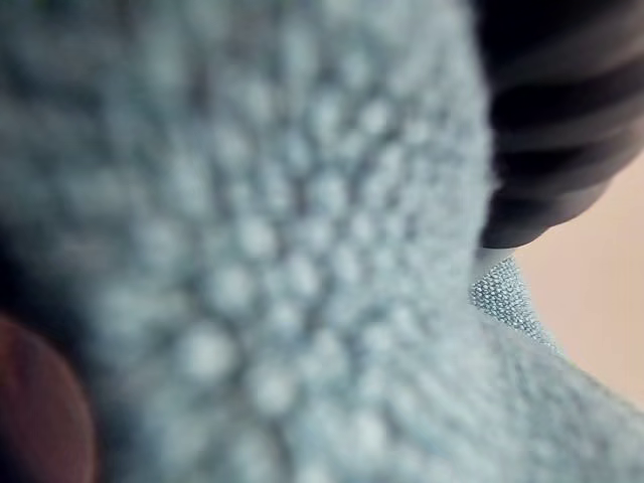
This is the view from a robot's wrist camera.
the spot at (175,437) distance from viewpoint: 0.056 m
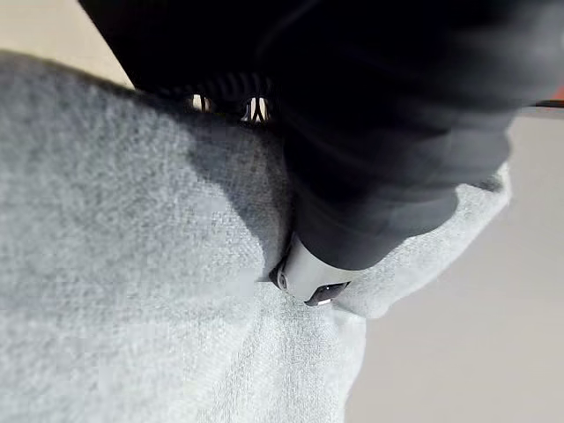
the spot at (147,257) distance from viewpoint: 0.074 m
